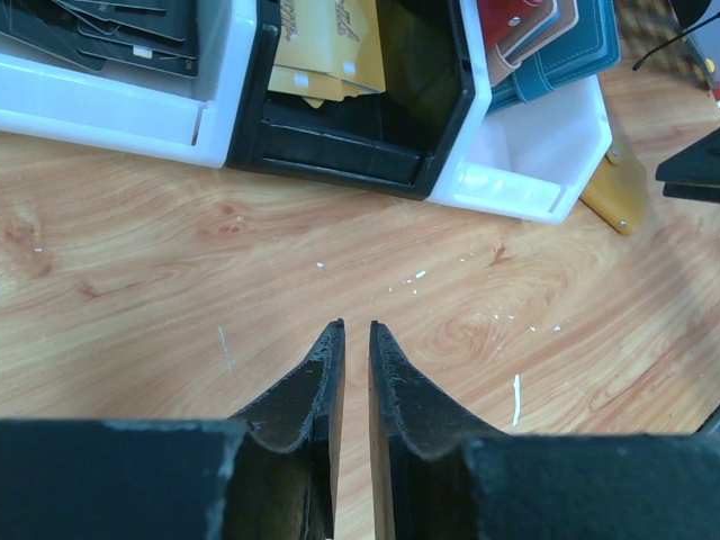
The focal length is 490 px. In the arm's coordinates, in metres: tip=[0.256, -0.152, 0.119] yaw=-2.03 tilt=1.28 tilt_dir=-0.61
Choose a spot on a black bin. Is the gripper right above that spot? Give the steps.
Black bin: pixel (371, 143)
Spot straight below the gripper: (256, 377)
Gap right in the image: about 0.039 m
Gap up in the image: about 0.120 m
Image right, in the arm's axes = (cos(yaw), sin(yaw)) = (cos(-2.03), sin(-2.03)) = (-0.443, -0.896)
Image up, in the arm's axes = (-sin(yaw), cos(yaw)) = (0.896, -0.443)
Move = gap right * image right + gap up * image up = 0.039 * (-0.443, -0.896) + 0.120 * (0.896, -0.443) = (0.090, -0.088) m
New position = tip + move = (0.256, -0.152) + (0.090, -0.088) = (0.346, -0.240) m
Length of the move = sqrt(0.090^2 + (-0.088)^2) = 0.126 m
Lined up (within 0.02 m)? 0.126 >= 0.02, so no
